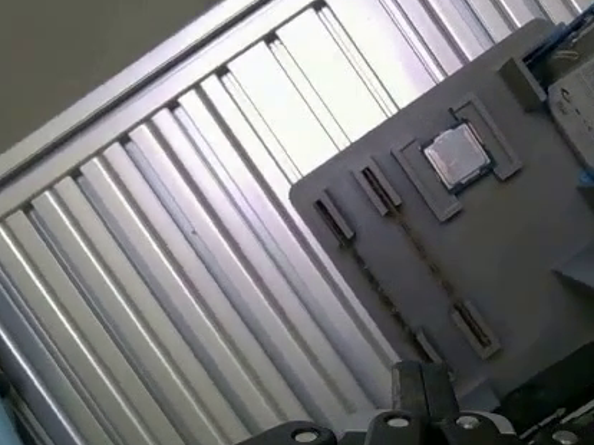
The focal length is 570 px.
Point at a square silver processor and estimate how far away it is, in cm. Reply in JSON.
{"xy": [456, 155], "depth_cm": 36.0}
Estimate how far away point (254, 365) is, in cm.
37.9
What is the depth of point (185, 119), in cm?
37.8
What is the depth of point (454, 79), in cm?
37.2
